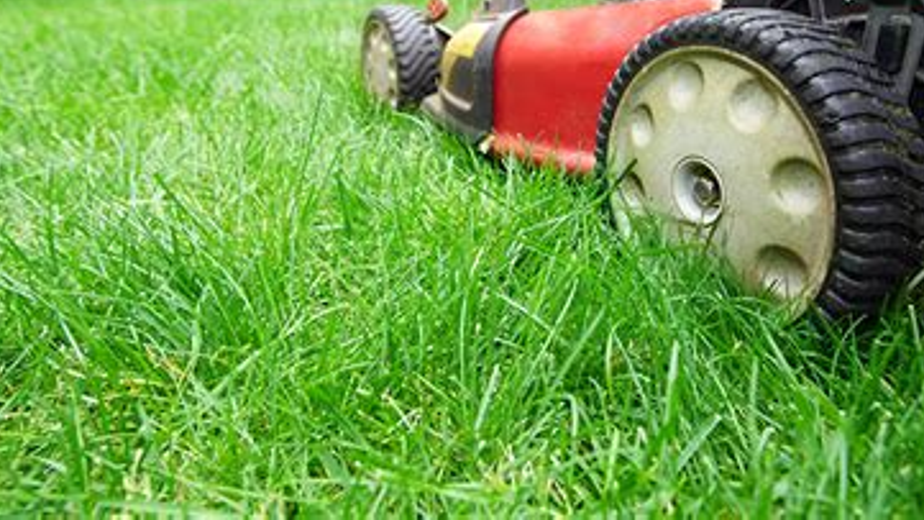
Prompt: Which object lies further away from the lens, the surface at (625, 131) or the surface at (362, 372)? Return JSON.
Response: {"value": "surface at (625, 131)"}

Prompt: How far does the white wheel hub at (728, 167) lie from the point of view of this shot? (Unit: millimetres) Return JSON.
Response: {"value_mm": 724}

Prompt: I need the actual distance from the black rubber tire at (843, 134) to the white wheel hub at (728, 167), not the on-screen one. (Unit: millimetres) Return JSON.
Response: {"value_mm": 100}

Prompt: What's the depth of the black rubber tire at (843, 134) in this frame? (Unit: millimetres) Return JSON.
Response: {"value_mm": 636}

Prompt: How far away does the surface at (234, 280) sit from the point where this was shot? (Unit: millimetres) Return JSON.
Response: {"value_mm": 733}

Prompt: For this image, determine the depth of the surface at (482, 139). (Unit: millimetres) Return JSON.
Response: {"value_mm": 1096}

